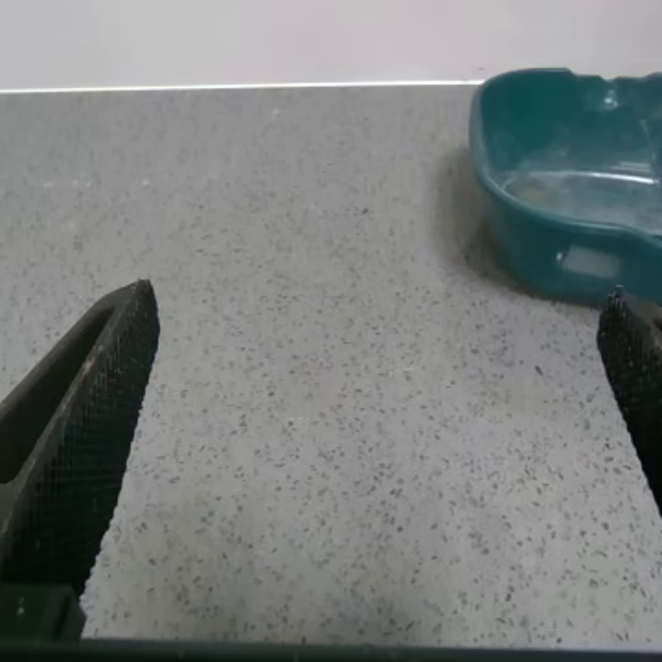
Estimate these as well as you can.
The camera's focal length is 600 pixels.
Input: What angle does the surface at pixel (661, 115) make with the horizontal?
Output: 72°
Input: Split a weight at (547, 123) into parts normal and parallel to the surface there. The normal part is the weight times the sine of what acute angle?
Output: 17°
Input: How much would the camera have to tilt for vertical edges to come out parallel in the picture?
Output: 46°
